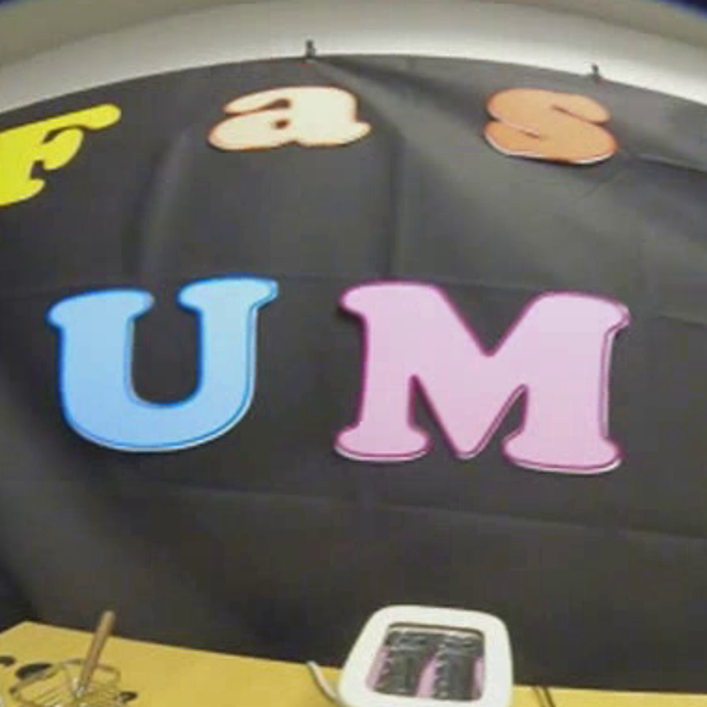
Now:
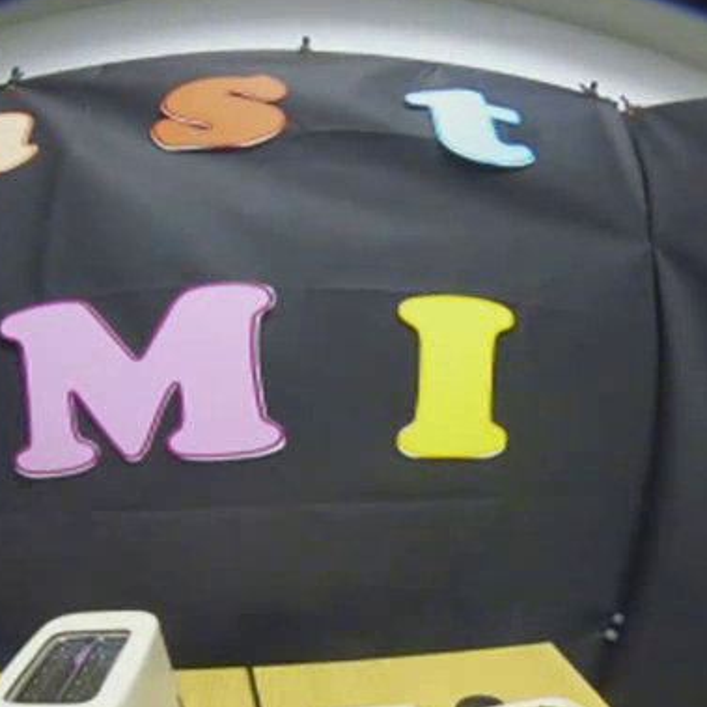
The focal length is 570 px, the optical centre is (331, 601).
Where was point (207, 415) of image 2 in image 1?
[549, 423]
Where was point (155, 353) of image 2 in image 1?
[507, 352]
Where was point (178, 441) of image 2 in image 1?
[514, 445]
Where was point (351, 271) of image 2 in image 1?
[686, 303]
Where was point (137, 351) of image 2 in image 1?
[488, 347]
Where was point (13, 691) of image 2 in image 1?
[370, 679]
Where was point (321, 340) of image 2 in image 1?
[652, 366]
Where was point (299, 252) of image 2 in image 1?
[641, 276]
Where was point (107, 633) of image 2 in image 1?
[453, 631]
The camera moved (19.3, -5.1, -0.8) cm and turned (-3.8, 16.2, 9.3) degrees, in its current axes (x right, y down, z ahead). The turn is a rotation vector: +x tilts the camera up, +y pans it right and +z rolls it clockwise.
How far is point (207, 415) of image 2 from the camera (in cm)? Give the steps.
Match in image 1: (549, 423)
Lens distortion: too large to triangulate
Depth: about 64.7 cm
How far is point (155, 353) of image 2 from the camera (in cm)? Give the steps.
Match in image 1: (507, 352)
Lens distortion: too large to triangulate
Depth: about 59.5 cm
